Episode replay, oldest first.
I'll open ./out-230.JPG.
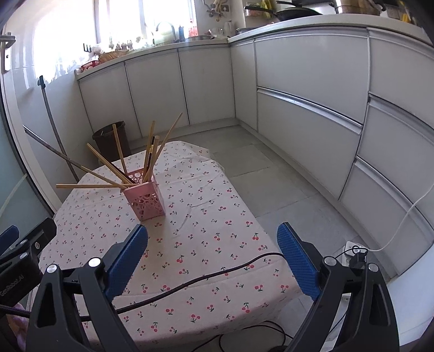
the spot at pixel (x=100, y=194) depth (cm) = 48
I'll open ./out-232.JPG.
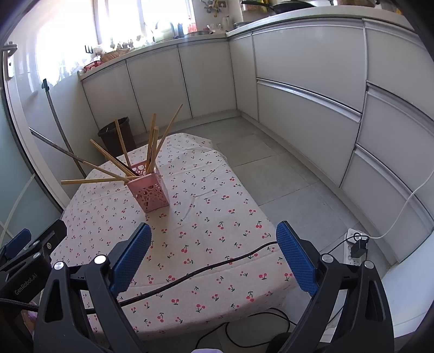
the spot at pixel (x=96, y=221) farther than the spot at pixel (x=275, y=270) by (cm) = 14
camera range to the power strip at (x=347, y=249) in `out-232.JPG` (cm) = 41
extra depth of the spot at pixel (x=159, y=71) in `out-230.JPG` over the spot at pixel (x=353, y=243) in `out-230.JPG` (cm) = 60
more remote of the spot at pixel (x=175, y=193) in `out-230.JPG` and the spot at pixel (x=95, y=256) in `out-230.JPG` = spot at pixel (x=175, y=193) in `out-230.JPG`
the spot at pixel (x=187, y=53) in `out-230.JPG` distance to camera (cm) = 104
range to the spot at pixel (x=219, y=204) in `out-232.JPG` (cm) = 38
